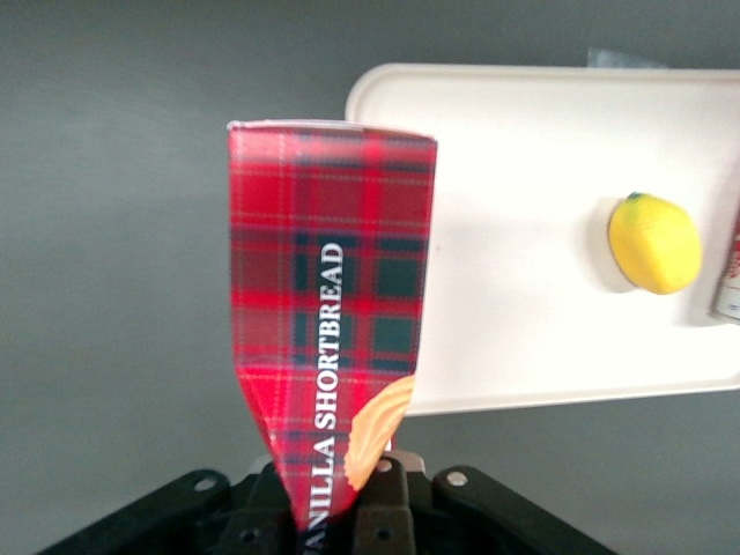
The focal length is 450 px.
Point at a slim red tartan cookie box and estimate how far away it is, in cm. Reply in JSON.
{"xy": [332, 197], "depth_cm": 8.5}
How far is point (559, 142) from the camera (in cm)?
33.8
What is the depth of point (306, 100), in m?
0.309
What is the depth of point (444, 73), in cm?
31.5
